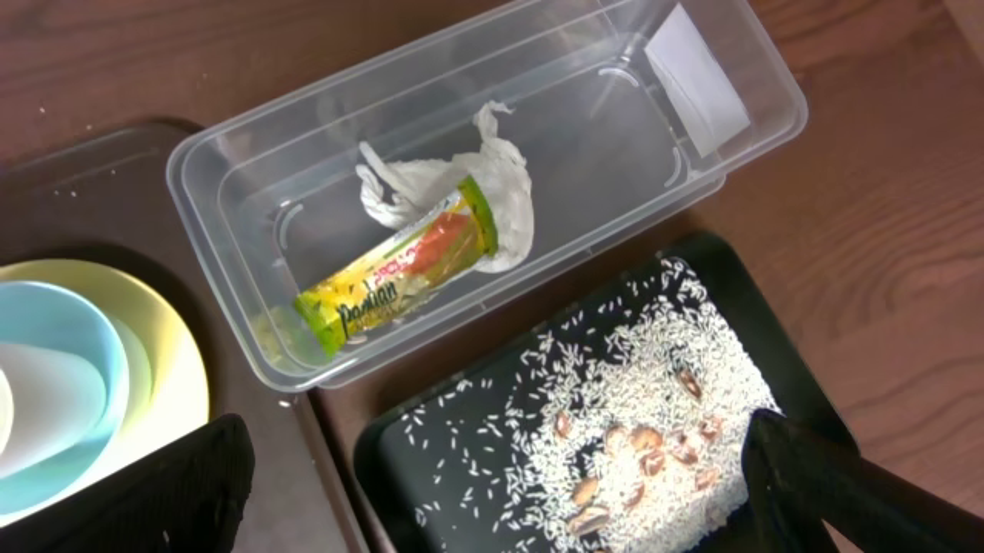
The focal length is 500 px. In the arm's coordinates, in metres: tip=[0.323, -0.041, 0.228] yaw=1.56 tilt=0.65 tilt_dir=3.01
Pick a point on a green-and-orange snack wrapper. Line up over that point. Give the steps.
Green-and-orange snack wrapper: at (388, 283)
Spot straight below the gripper: (454, 404)
Offset right in the image ≈ -0.043 m
Offset up in the image ≈ 0.074 m
Image right, in the arm's axes = (cos(yaw), sin(yaw)) = (cos(1.56), sin(1.56)) = (0.011, 1.000)
Image up, in the arm's axes = (-sin(yaw), cos(yaw)) = (-1.000, 0.011)
Move = offset right × image right + offset up × image up = -0.043 × (0.011, 1.000) + 0.074 × (-1.000, 0.011) = (-0.074, -0.042) m
New position = tip + move = (0.323, -0.041) + (-0.074, -0.042) = (0.249, -0.083) m
Distance to move = √((-0.074)² + (-0.042)²) = 0.085 m
Lined up to begin with (within 0.02 m)? 0.085 ≥ 0.02, so no
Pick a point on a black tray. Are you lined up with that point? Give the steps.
Black tray: at (391, 473)
Spot straight below the gripper: (454, 404)
Offset right in the image ≈ -0.039 m
Offset up in the image ≈ -0.043 m
Image right, in the arm's axes = (cos(yaw), sin(yaw)) = (cos(1.56), sin(1.56)) = (0.011, 1.000)
Image up, in the arm's axes = (-sin(yaw), cos(yaw)) = (-1.000, 0.011)
Move = offset right × image right + offset up × image up = -0.039 × (0.011, 1.000) + (-0.043) × (-1.000, 0.011) = (0.043, -0.039) m
New position = tip + move = (0.323, -0.041) + (0.043, -0.039) = (0.366, -0.080) m
Distance to move = √(0.043² + (-0.039)²) = 0.058 m
Lined up (within 0.02 m)? 0.058 ≥ 0.02, so no
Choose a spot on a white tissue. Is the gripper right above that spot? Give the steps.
White tissue: at (422, 178)
Spot straight below the gripper: (454, 404)
Offset right in the image ≈ -0.025 m
Offset up in the image ≈ 0.141 m
Image right, in the arm's axes = (cos(yaw), sin(yaw)) = (cos(1.56), sin(1.56)) = (0.011, 1.000)
Image up, in the arm's axes = (-sin(yaw), cos(yaw)) = (-1.000, 0.011)
Move = offset right × image right + offset up × image up = -0.025 × (0.011, 1.000) + 0.141 × (-1.000, 0.011) = (-0.141, -0.023) m
New position = tip + move = (0.323, -0.041) + (-0.141, -0.023) = (0.182, -0.064) m
Distance to move = √((-0.141)² + (-0.023)²) = 0.143 m
Lined up (within 0.02 m)? 0.143 ≥ 0.02, so no
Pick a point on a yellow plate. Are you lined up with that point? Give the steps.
Yellow plate: at (172, 413)
Spot straight below the gripper: (454, 404)
Offset right in the image ≈ -0.169 m
Offset up in the image ≈ -0.007 m
Image right, in the arm's axes = (cos(yaw), sin(yaw)) = (cos(1.56), sin(1.56)) = (0.011, 1.000)
Image up, in the arm's axes = (-sin(yaw), cos(yaw)) = (-1.000, 0.011)
Move = offset right × image right + offset up × image up = -0.169 × (0.011, 1.000) + (-0.007) × (-1.000, 0.011) = (0.005, -0.169) m
New position = tip + move = (0.323, -0.041) + (0.005, -0.169) = (0.328, -0.210) m
Distance to move = √(0.005² + (-0.169)²) = 0.169 m
Lined up (within 0.02 m)? 0.169 ≥ 0.02, so no
